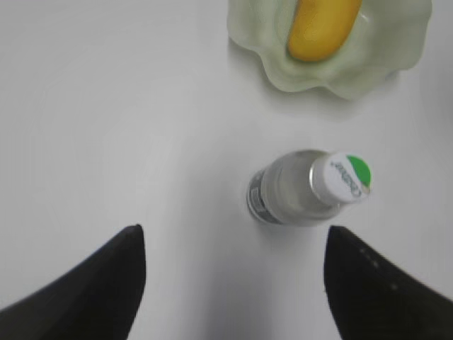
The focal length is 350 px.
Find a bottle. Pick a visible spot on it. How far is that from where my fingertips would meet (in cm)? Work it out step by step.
Where the fingertips would meet: pixel (234, 260), depth ≈ 12.0 cm
Bottle: pixel (307, 185), depth ≈ 22.5 cm
Ahead = object depth − fingertip depth = 22.5 − 12.0 = 10.5 cm
Right of the fingertips ≈ 5.0 cm
Down from the fingertips ≈ -1.7 cm
Distance = √(ahead² + right² + down²) = √(10.5² + 5.0² + (-1.7)²) = 11.8 cm
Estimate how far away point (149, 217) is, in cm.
34.2
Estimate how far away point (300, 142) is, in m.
0.372
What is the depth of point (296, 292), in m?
0.342
